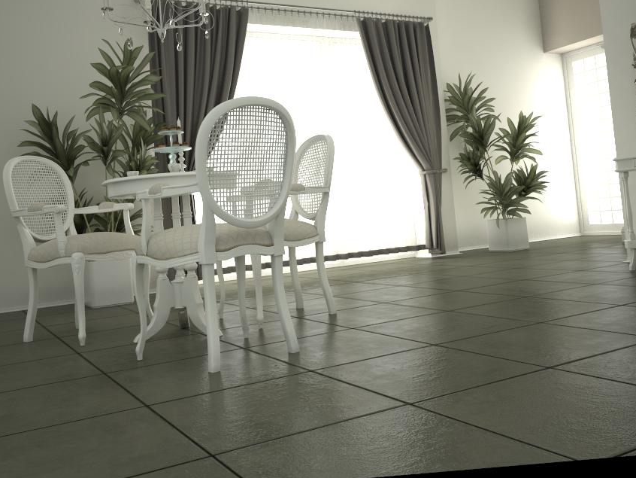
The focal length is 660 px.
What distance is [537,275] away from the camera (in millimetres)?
4917

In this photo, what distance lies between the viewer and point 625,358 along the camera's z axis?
2336mm

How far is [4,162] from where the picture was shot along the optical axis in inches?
208

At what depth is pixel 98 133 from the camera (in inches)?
193

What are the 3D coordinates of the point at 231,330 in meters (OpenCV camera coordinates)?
(-0.45, 0.48, 3.54)

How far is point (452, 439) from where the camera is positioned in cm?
168

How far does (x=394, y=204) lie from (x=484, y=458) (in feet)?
18.5

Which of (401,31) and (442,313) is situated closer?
(442,313)

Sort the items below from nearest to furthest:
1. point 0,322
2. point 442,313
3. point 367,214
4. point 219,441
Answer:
1. point 219,441
2. point 442,313
3. point 0,322
4. point 367,214

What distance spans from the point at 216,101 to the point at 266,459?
15.7ft

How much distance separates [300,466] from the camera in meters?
1.58

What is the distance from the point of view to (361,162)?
691 centimetres

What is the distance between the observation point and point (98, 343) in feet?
11.4

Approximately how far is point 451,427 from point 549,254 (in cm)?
528

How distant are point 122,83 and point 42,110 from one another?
36.0 inches

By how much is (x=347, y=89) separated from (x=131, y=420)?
5.30m

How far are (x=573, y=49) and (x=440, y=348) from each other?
7.40 meters

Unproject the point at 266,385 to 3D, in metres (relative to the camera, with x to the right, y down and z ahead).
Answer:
(-0.18, 0.50, 2.34)

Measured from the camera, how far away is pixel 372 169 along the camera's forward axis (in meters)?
6.99

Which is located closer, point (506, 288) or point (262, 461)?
point (262, 461)

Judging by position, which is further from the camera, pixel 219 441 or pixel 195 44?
pixel 195 44

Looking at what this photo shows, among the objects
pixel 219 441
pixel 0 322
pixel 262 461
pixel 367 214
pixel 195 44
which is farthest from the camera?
pixel 367 214

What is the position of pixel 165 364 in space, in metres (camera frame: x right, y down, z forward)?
(-0.64, 0.52, 2.81)
